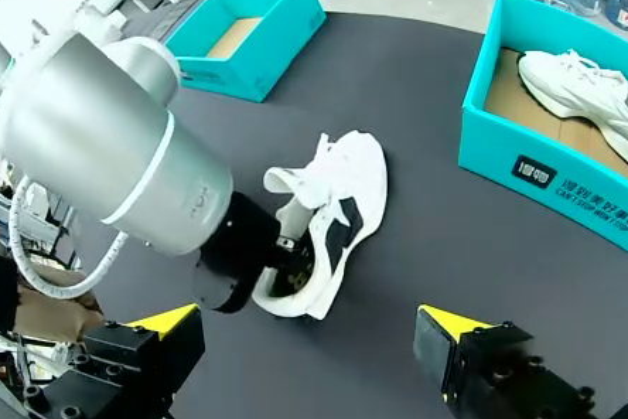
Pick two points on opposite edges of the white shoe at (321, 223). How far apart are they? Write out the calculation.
Real size ≈ 26.1 cm
Opposite edges: (311, 316), (330, 143)
Size in pixels = sqrt((330 - 311)^2 + (316 - 143)^2) = 174 px
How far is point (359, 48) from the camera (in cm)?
57.4
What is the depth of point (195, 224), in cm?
20.9
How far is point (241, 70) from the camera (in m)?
0.535
